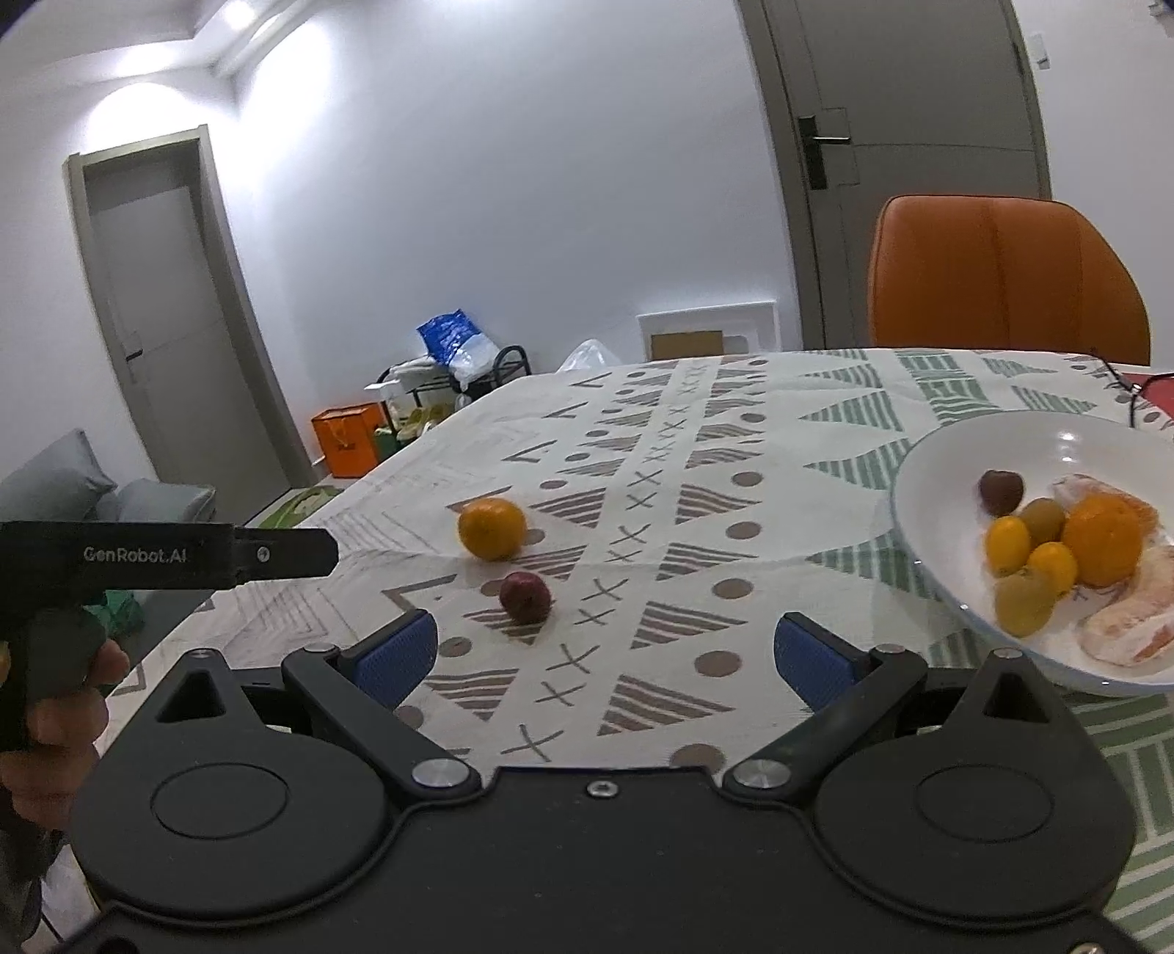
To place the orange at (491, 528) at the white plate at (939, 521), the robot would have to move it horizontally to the right in the image.
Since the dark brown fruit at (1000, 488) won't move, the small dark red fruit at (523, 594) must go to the right in the image to meet it.
